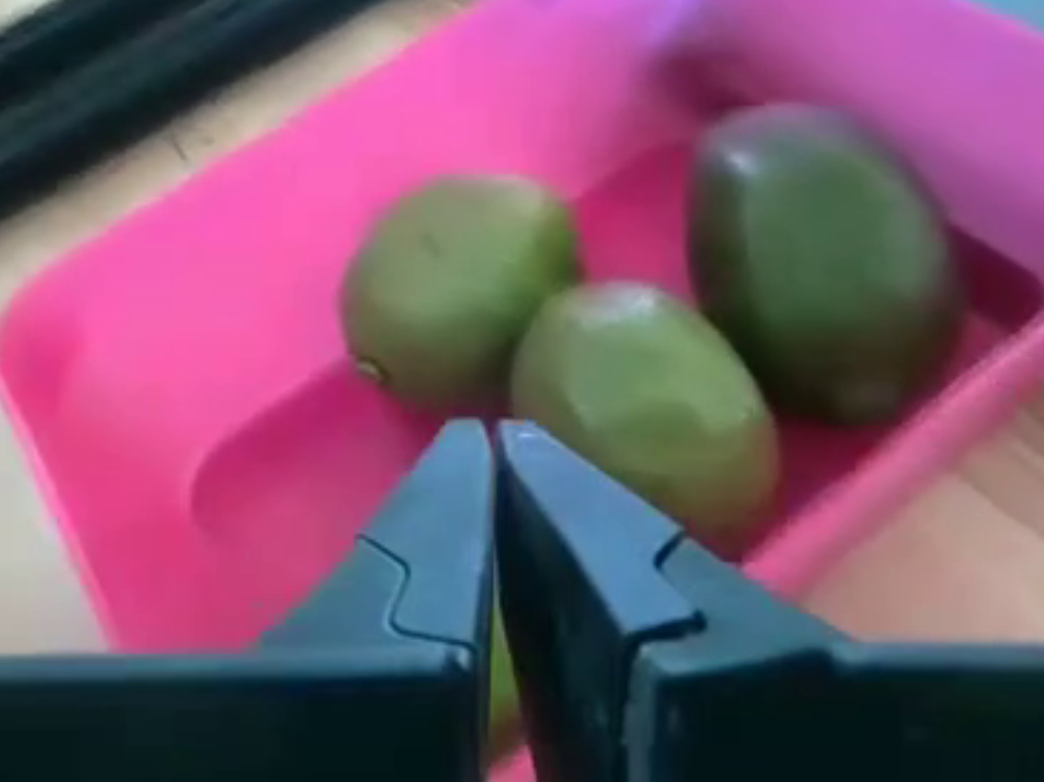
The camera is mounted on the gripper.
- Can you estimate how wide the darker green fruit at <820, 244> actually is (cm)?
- 4.4 cm
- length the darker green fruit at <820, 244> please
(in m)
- 0.064 m
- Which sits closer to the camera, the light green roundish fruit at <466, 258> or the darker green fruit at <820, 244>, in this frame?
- the darker green fruit
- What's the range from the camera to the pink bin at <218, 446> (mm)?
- 220 mm
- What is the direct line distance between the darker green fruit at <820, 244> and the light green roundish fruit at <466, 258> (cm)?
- 6.8 cm
